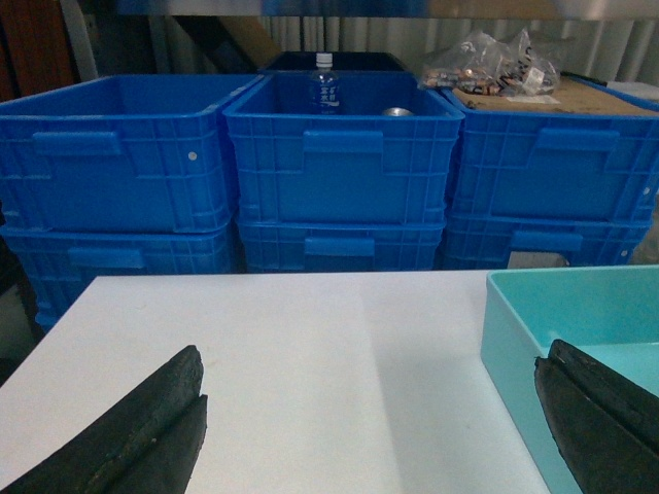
the spot at 55,328 camera depth: 48.9 centimeters
the spot at 596,207 → the blue box at 505,329 length: 38.1 centimeters
the blue box at 505,329 depth estimate: 37.3 centimeters
the spot at 548,241 / the spot at 435,323 distance: 27.6 centimeters
depth of the spot at 55,411: 38.9 centimeters
the spot at 548,241 depth value: 64.6 centimeters
